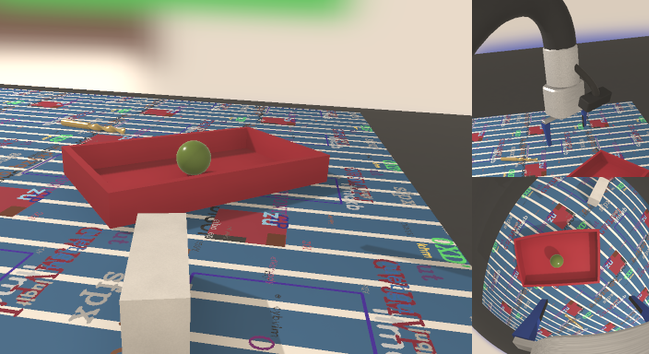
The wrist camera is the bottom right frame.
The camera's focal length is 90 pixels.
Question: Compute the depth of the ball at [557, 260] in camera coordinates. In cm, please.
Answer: 25.6

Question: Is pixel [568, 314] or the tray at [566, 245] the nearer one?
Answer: tray at [566, 245]

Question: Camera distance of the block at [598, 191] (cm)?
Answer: 18.8

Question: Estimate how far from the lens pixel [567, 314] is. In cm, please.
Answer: 35.1

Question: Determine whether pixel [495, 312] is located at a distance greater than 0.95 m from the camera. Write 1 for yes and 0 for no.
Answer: 0

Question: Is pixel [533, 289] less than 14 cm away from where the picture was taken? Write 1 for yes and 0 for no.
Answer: 0

